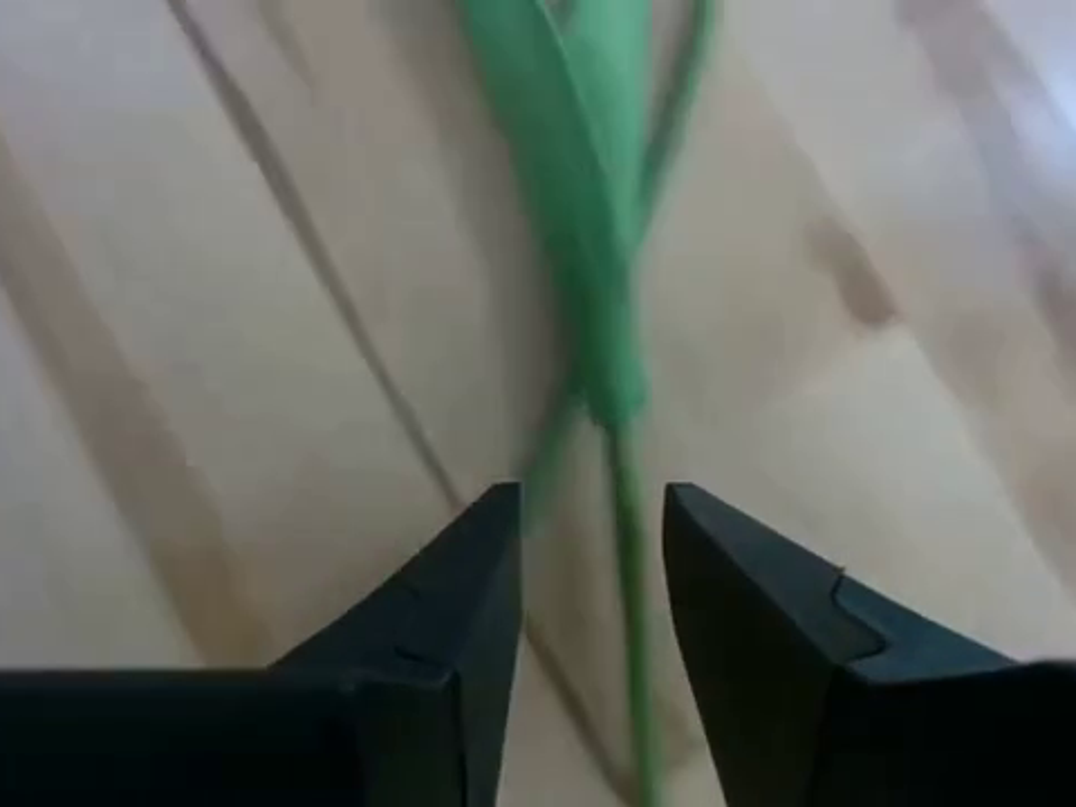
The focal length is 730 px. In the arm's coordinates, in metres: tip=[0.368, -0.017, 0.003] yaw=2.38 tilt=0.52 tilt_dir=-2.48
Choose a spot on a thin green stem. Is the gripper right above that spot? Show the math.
Thin green stem: at (626, 539)
Going straight down, the gripper lands at: (600, 521)
Error right in the image: about 0.004 m
Error up in the image: about -0.003 m
Image right, in the arm's axes = (cos(yaw), sin(yaw)) = (cos(2.38), sin(2.38)) = (-0.724, 0.690)
Image up, in the arm's axes = (-sin(yaw), cos(yaw)) = (-0.690, -0.724)
Move = error right * image right + error up * image up = 0.004 * (-0.724, 0.690) + (-0.003) * (-0.690, -0.724) = (-0.001, 0.005) m
Goal = tip + move = (0.368, -0.017) + (-0.001, 0.005) = (0.367, -0.012) m
Length of the move = sqrt((-0.001)^2 + 0.005^2) = 0.005 m
Lined up (within 0.02 m)? 0.005 < 0.02, so yes
